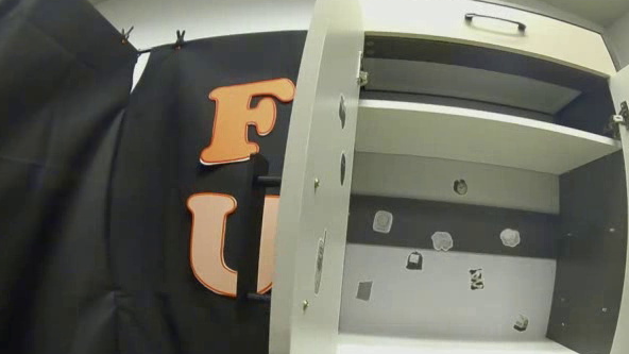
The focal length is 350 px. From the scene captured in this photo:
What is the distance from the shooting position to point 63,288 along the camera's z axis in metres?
0.71

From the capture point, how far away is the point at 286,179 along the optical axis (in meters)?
0.24

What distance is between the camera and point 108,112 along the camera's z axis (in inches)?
39.00

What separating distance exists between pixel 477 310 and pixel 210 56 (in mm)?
1229

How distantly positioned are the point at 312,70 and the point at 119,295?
0.95 m

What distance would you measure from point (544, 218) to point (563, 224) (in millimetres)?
58

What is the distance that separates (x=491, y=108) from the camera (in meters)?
0.82

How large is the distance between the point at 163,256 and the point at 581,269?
110.7cm

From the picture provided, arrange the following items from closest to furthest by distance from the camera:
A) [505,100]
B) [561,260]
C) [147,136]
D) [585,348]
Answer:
[585,348]
[561,260]
[505,100]
[147,136]

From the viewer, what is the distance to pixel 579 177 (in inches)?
24.60

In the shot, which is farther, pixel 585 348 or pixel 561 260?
pixel 561 260

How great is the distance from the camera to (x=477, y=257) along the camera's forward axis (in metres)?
0.71

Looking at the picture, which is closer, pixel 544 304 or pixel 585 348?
pixel 585 348

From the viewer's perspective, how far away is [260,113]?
1027mm

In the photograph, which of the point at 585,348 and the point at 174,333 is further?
the point at 174,333

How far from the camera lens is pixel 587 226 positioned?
1.829 feet

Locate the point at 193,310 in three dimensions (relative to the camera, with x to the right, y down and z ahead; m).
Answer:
(-0.359, 0.415, 0.863)

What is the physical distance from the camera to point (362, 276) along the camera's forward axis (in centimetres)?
73.4

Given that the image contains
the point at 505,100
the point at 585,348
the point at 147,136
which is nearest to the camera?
the point at 585,348

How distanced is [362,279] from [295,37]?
0.94 meters

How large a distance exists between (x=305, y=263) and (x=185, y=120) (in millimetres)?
941

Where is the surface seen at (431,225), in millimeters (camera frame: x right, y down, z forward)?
(273, 122, 748)

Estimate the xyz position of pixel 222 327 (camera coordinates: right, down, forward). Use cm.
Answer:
(-27.2, 46.5, 84.3)
